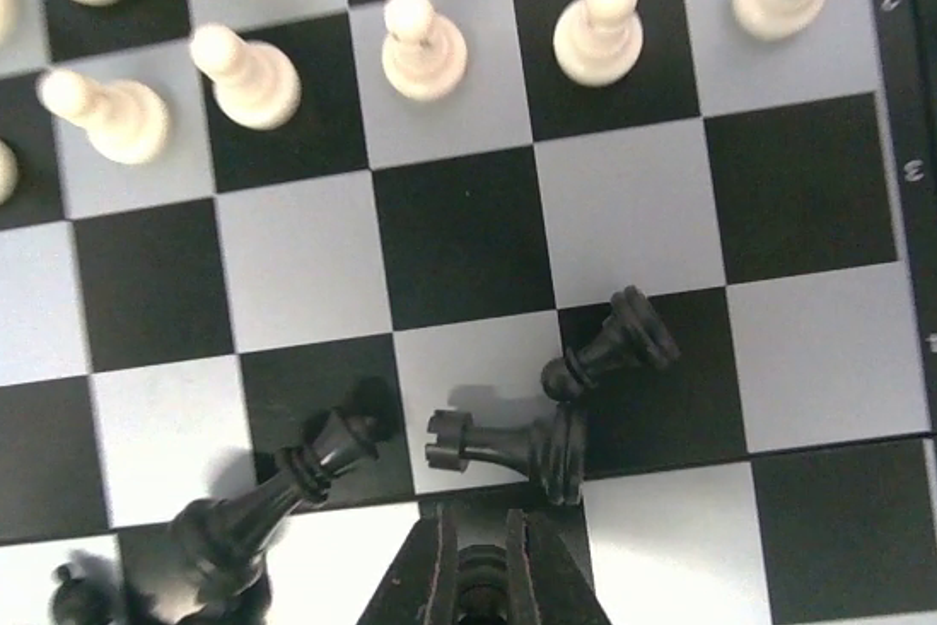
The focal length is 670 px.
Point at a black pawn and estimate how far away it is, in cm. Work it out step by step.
Location: (632, 338)
Edges: (541, 380), (661, 319)
Size in pixels = √((661 - 541)² + (380 - 319)²) = 135 px
Actual size ≈ 2.3 cm
Distance = focal length · actual size / size in pixels = 670 · 2.3 / 135 = 11.4 cm
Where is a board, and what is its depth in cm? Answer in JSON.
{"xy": [139, 327], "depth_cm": 13.3}
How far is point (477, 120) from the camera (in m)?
0.13
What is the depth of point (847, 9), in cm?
12.1
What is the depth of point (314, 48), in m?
0.13
